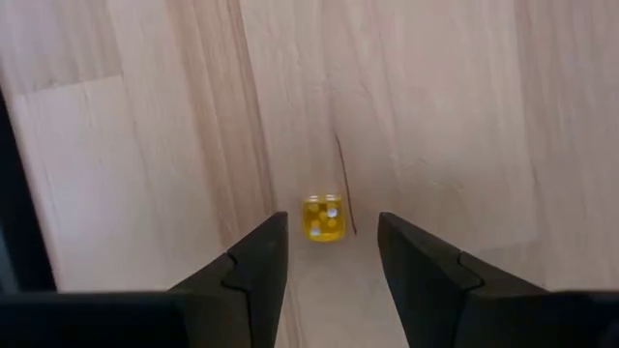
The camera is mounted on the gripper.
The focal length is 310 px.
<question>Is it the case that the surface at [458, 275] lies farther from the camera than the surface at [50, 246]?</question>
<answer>no</answer>
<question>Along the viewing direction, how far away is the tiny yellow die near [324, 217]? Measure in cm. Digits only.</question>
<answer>10.8</answer>
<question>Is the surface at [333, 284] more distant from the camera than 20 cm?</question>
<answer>no</answer>
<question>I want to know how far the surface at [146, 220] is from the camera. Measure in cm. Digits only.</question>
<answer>11.4</answer>
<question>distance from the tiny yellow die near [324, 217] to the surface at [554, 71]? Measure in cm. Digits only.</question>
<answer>9.2</answer>
